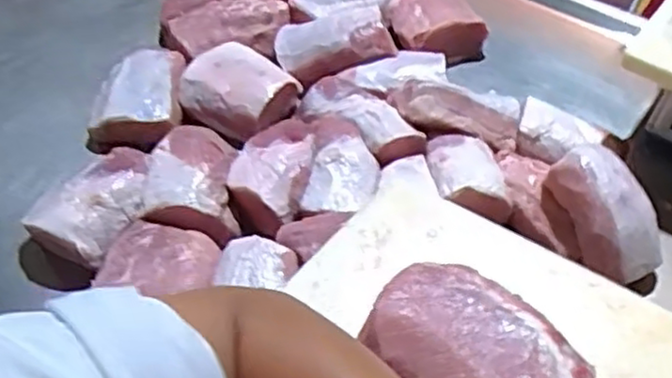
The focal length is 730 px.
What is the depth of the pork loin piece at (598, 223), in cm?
90.5
